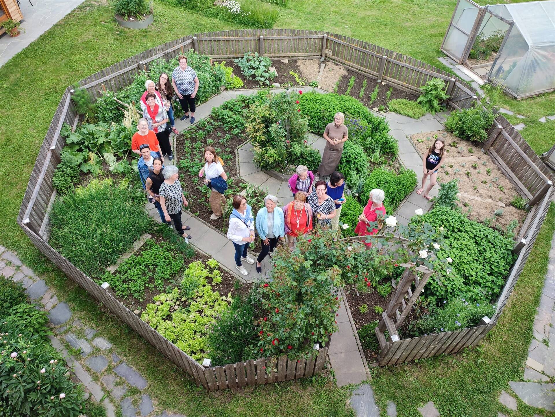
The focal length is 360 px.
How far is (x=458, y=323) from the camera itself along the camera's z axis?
5.68 m

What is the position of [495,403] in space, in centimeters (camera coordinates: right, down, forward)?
(340, 304, 566)

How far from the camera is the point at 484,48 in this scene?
548 inches

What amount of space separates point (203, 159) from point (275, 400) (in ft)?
18.9

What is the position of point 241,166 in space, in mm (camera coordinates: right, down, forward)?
(-894, -1046, 9094)

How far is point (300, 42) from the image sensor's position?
12.9m

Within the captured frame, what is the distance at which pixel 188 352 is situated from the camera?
574 cm

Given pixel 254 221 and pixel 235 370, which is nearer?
pixel 235 370

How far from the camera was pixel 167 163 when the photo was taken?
8984 millimetres

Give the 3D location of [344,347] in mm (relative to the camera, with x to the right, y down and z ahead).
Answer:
(1132, 2320, 6094)

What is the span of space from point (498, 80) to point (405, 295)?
33.4 ft

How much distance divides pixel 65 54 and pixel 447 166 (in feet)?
41.6

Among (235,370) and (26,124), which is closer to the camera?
(235,370)

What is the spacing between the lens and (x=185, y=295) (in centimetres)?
647

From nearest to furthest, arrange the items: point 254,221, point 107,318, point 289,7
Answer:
point 107,318
point 254,221
point 289,7

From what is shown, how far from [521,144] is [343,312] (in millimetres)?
6640

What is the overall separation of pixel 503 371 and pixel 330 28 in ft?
46.0

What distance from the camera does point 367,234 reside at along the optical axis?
21.6ft

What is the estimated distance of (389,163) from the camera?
9.48 metres

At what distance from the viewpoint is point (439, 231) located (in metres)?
4.95

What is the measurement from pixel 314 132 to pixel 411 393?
683 centimetres

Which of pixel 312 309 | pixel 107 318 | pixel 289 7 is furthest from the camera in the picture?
pixel 289 7

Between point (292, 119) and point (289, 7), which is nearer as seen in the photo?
point (292, 119)
